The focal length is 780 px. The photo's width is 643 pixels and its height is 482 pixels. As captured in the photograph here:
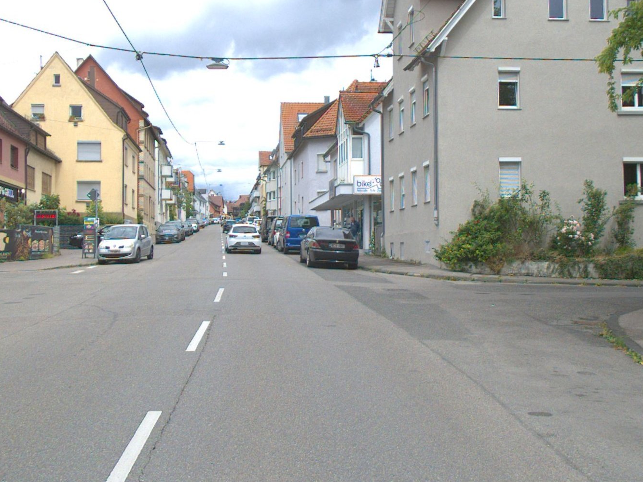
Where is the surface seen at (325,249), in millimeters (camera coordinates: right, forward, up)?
(130, 28459, -295)

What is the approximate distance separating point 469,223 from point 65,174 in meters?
40.4

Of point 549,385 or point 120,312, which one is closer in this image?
point 549,385

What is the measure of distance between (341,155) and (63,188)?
24857 mm

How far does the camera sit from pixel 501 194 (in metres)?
26.7

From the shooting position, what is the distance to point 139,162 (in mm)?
74580

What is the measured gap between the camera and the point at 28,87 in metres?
57.7

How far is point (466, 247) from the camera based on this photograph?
25.7m

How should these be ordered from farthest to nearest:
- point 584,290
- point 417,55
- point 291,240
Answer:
1. point 291,240
2. point 417,55
3. point 584,290

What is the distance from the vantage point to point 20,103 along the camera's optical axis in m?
57.7

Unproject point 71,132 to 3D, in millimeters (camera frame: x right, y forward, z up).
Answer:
(-18911, 58169, 7838)

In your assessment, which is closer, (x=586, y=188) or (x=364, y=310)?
(x=364, y=310)

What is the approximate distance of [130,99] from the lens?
256 feet

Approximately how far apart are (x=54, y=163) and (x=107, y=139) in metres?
4.24

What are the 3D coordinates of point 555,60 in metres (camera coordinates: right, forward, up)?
(8.09, 26.99, 5.96)

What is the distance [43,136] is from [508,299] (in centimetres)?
4464

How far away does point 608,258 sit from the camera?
2572cm

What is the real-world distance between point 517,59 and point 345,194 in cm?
1648

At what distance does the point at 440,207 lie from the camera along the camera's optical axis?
87.2 ft

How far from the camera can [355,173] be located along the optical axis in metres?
41.6

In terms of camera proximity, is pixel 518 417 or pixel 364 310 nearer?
pixel 518 417

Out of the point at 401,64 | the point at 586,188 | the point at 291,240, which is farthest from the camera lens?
the point at 291,240

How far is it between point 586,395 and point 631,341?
11.5 feet
